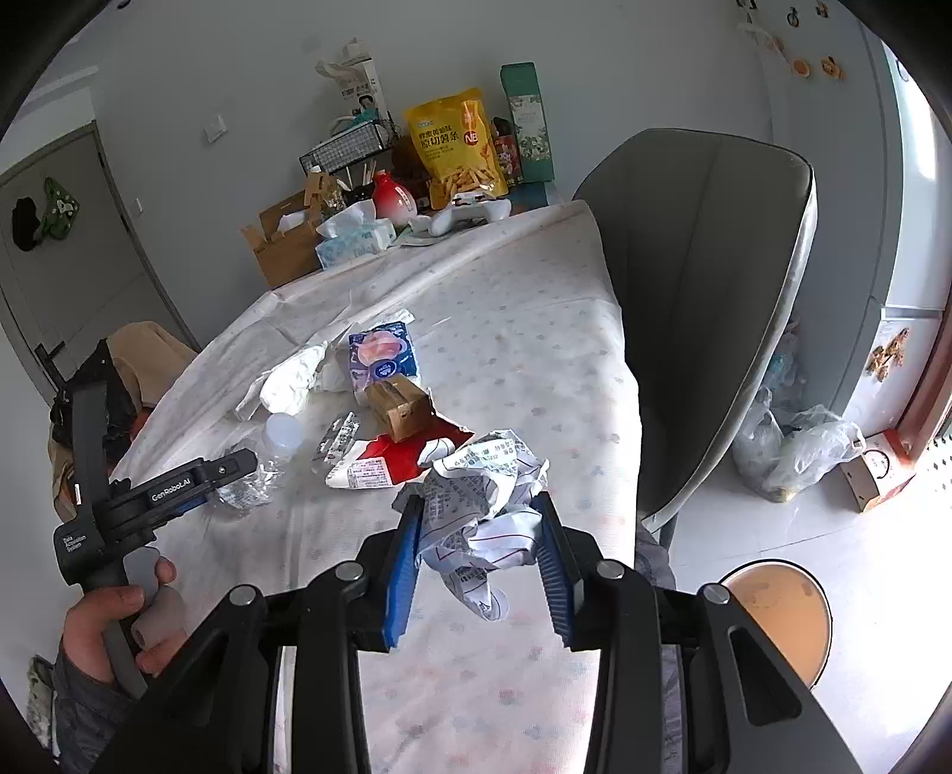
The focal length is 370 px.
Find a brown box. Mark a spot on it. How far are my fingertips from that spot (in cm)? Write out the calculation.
Where the fingertips would meet: at (479, 509), depth: about 12.9 cm
Brown box: at (394, 399), depth: about 24.1 cm
Ahead = object depth - fingertip depth = 24.1 - 12.9 = 11.2 cm
Right of the fingertips: about -5.6 cm
Down from the fingertips: about -4.3 cm
Total distance = sqrt(ahead^2 + right^2 + down^2) = sqrt(11.2^2 + (-5.6)^2 + (-4.3)^2) = 13.2 cm
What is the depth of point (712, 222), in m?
0.361
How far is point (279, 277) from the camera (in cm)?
68.2
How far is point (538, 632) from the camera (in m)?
0.144
